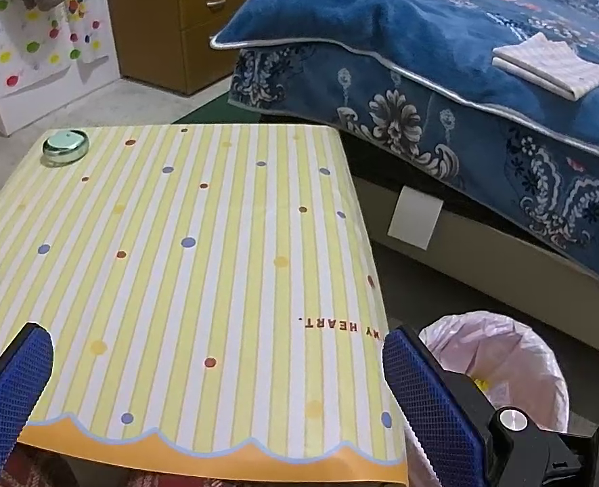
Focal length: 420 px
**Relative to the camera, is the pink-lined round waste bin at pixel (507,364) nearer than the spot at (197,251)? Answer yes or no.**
no

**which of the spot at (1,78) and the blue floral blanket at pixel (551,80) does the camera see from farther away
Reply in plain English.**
Of the spot at (1,78) and the blue floral blanket at pixel (551,80), the one farther from the camera is the spot at (1,78).

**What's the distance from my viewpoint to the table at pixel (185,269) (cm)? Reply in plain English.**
The z-distance from the camera to the table at pixel (185,269) is 39.3 cm.

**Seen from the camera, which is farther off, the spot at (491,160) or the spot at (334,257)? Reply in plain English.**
Given the spot at (491,160) and the spot at (334,257), the farther one from the lens is the spot at (491,160).

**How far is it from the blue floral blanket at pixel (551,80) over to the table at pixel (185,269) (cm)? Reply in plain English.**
The vector from the blue floral blanket at pixel (551,80) to the table at pixel (185,269) has a length of 53.3 cm.

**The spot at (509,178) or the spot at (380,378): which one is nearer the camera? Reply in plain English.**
Between the spot at (509,178) and the spot at (380,378), the one closer to the camera is the spot at (380,378).

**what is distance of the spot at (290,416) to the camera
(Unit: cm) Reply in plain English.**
The distance from the camera to the spot at (290,416) is 30.1 cm.

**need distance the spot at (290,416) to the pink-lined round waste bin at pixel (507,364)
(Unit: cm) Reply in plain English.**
Straight-line distance, the spot at (290,416) to the pink-lined round waste bin at pixel (507,364): 43.7 cm.

